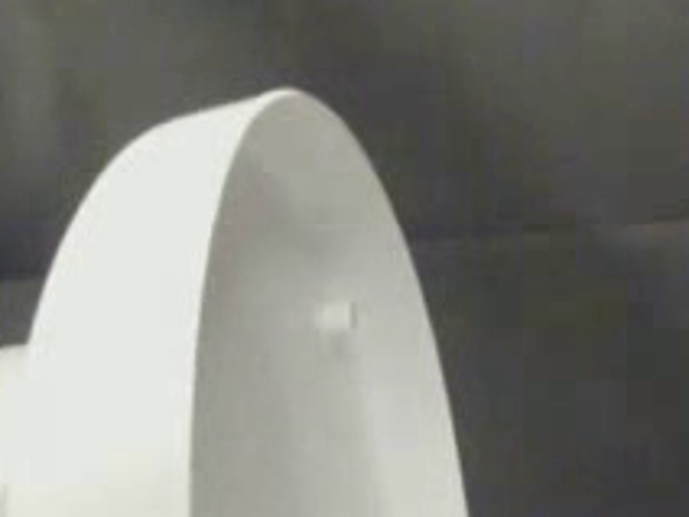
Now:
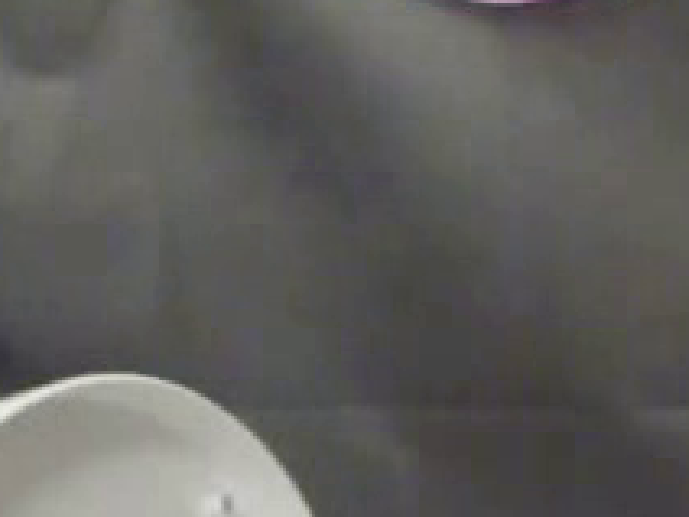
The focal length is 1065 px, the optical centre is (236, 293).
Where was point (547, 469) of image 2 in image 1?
[521, 308]
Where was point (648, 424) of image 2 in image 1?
[624, 250]
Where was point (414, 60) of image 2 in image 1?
out of view
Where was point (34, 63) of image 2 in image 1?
out of view
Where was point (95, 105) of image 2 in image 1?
out of view
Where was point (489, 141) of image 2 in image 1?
out of view
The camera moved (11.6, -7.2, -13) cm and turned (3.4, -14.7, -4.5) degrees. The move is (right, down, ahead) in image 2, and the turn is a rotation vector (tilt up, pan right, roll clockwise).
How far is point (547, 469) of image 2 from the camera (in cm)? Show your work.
Same point in image 1: (521, 308)
Lens distortion: too large to triangulate
Estimated depth ~ 70.3 cm
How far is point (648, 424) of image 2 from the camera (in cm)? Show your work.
Same point in image 1: (624, 250)
Lens distortion: too large to triangulate
Estimated depth ~ 68.2 cm
